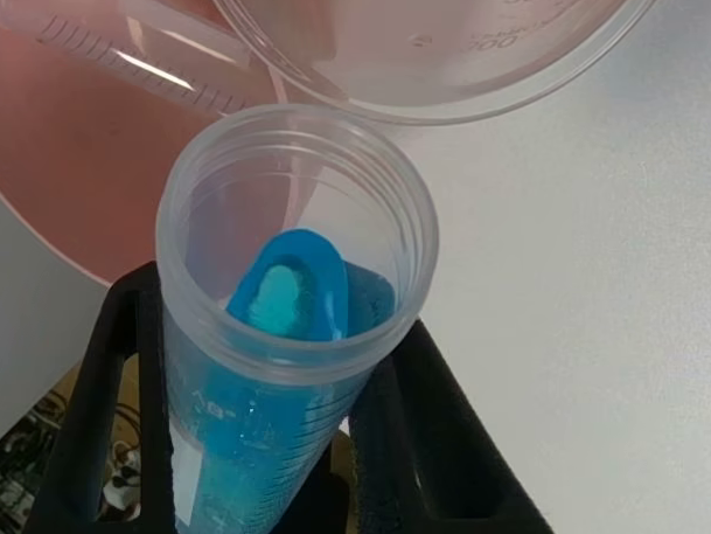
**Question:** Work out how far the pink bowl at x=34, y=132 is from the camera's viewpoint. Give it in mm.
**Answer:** around 273 mm

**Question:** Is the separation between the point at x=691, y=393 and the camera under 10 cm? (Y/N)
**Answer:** N

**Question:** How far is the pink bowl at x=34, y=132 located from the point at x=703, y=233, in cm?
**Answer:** around 22.7 cm

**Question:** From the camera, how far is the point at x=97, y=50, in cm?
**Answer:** around 25.0 cm

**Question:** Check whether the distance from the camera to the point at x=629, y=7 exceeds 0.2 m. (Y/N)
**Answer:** N

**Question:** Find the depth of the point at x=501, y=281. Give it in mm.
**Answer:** around 293 mm

